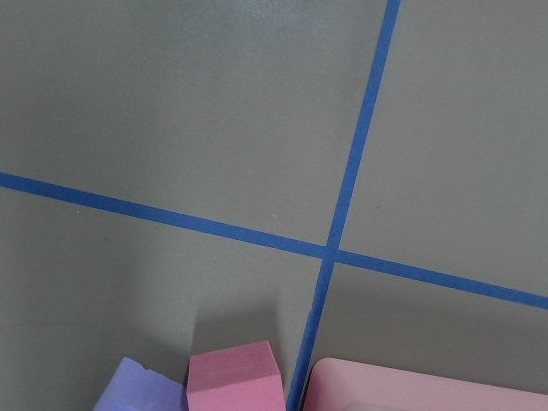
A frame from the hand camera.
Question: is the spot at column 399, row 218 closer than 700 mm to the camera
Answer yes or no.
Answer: Yes

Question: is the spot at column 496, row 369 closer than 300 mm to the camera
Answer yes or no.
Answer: No

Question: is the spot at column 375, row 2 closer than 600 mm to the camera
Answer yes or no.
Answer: Yes

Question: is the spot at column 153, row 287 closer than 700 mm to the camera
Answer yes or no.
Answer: Yes

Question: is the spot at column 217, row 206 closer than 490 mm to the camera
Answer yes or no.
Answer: Yes

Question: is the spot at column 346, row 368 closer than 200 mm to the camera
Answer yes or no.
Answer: No

